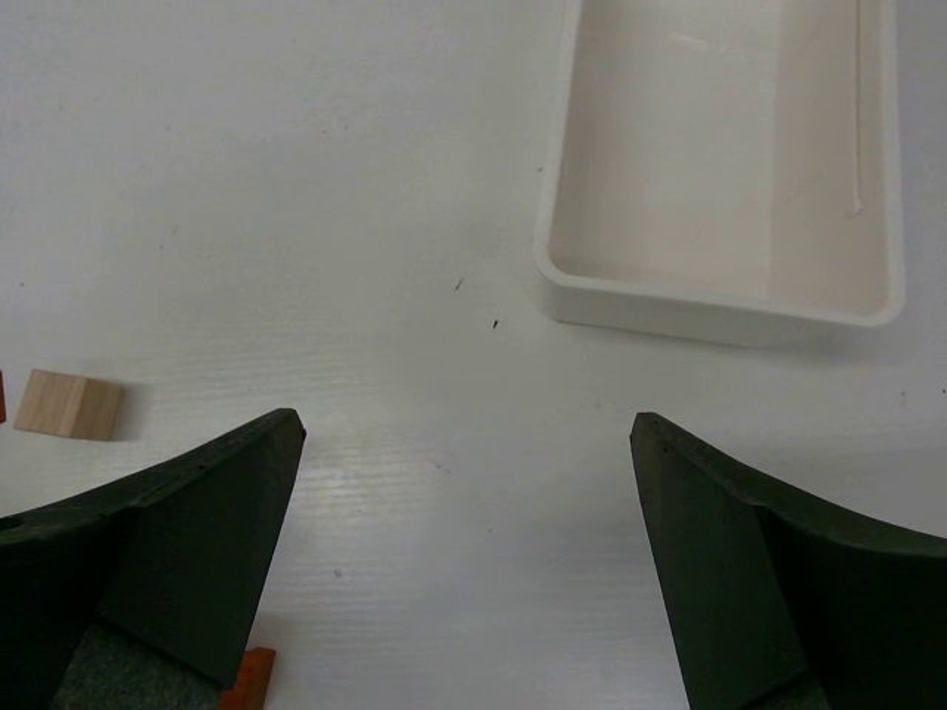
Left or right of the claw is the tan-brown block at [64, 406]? I'm going with left.
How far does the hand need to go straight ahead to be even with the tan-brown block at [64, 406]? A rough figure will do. About 7 cm.
